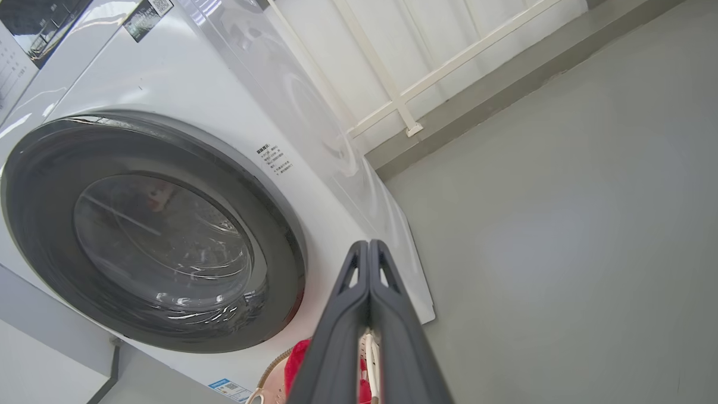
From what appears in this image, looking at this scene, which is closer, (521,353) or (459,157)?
(521,353)

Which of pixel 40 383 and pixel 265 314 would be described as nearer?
pixel 265 314

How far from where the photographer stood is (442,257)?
0.730m

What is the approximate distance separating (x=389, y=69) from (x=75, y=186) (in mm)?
1060

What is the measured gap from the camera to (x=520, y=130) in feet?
3.028

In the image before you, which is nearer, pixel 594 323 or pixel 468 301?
pixel 594 323

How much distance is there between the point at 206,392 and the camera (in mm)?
904

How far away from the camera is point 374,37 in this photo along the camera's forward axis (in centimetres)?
111.0

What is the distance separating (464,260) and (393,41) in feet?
2.912

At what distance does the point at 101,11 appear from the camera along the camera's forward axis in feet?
1.061

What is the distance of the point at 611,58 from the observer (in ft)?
2.925

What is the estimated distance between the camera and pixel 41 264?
18.11 inches

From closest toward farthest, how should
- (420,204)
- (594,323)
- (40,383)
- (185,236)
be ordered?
(594,323)
(185,236)
(420,204)
(40,383)

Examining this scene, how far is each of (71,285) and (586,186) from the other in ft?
3.355

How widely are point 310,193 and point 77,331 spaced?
1535 millimetres

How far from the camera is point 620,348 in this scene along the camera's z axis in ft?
1.276

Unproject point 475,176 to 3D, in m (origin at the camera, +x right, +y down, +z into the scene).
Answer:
(0.360, -0.080, 0.893)

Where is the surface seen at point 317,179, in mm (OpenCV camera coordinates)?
(-61, -33, 431)

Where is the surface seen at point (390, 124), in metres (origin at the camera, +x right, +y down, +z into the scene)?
(0.135, -0.331, 1.238)

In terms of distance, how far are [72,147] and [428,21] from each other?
1.150 metres

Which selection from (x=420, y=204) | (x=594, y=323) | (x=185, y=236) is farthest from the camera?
(x=420, y=204)

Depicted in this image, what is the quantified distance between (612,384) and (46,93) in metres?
0.844

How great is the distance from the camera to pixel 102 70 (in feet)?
1.158
